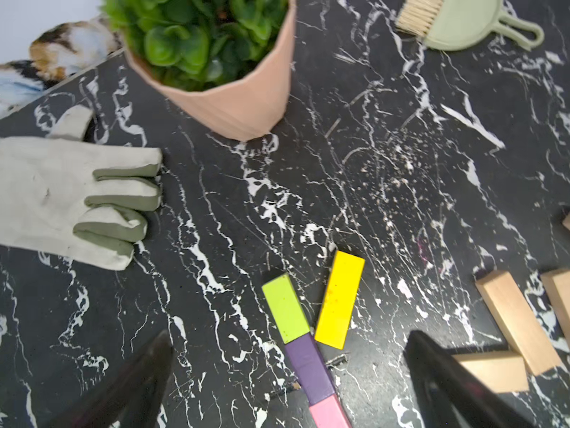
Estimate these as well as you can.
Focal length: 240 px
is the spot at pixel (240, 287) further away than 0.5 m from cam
no
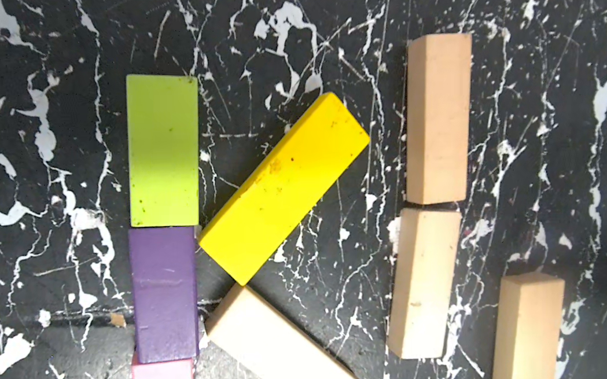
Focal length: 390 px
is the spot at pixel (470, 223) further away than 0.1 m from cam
yes
